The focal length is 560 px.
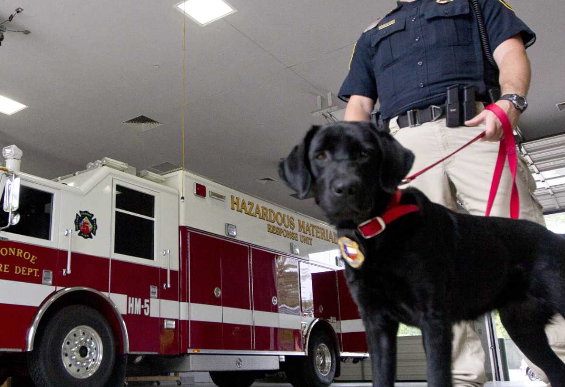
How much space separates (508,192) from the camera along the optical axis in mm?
2356

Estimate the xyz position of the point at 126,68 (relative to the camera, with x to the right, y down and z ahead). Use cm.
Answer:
(-255, -203, 894)

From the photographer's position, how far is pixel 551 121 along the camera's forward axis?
38.2 feet

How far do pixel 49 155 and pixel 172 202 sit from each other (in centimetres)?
655

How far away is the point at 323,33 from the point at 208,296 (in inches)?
169

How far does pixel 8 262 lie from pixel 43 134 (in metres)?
6.74

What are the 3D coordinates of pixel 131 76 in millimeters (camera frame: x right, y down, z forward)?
(-2533, -1951, 9173)

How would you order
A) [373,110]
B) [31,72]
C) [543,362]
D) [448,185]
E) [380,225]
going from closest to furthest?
[380,225] < [543,362] < [448,185] < [373,110] < [31,72]

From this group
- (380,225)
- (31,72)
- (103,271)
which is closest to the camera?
(380,225)

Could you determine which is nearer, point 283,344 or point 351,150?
point 351,150

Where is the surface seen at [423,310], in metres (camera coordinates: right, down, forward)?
(0.36, 0.30, 1.46)

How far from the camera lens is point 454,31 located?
263 cm

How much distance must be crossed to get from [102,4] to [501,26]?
617 cm

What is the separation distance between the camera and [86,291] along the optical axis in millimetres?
5425

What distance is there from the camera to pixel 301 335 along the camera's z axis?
852 centimetres

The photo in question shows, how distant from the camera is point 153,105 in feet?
33.4

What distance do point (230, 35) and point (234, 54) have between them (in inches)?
20.6

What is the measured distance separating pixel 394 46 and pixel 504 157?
804 mm

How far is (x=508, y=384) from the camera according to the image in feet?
29.8

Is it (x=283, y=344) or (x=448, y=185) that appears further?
(x=283, y=344)

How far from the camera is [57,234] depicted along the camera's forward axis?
531cm

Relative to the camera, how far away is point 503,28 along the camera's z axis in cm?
257

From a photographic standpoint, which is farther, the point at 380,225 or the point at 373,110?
the point at 373,110
